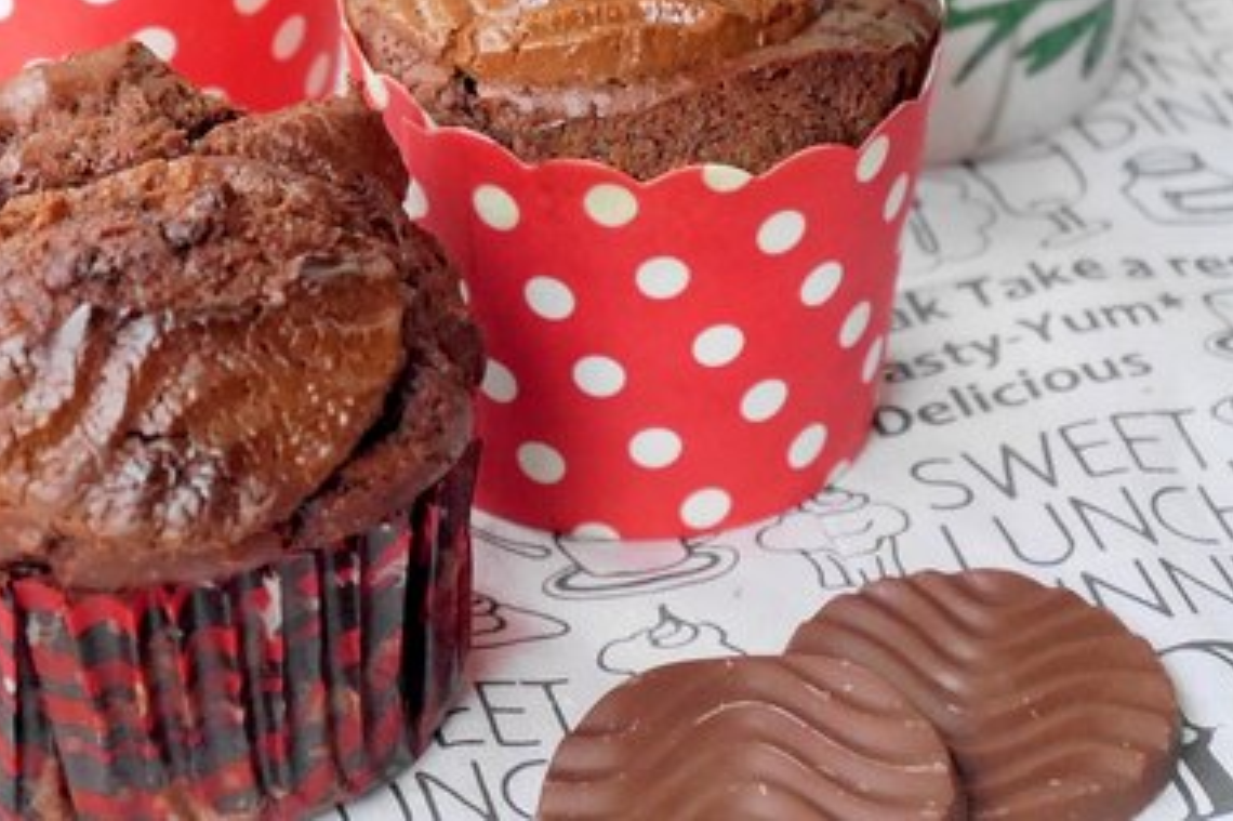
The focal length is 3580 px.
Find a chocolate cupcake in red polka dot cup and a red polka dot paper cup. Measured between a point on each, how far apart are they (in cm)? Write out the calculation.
Chocolate cupcake in red polka dot cup: at (650, 150), depth ~ 37.9 cm
Red polka dot paper cup: at (663, 319), depth ~ 39.0 cm
Offset across the image ~ 1.8 cm
Depth offset = 39.0 - 37.9 = 1.1 cm
Total distance = sqrt(offset across the image**2 + depth offset**2) = sqrt(1.8**2 + 1.1**2) = 2.1 cm
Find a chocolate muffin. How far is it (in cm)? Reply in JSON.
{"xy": [134, 326], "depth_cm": 34.2}
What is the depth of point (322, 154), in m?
0.367
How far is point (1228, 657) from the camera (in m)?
0.386
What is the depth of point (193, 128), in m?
0.371
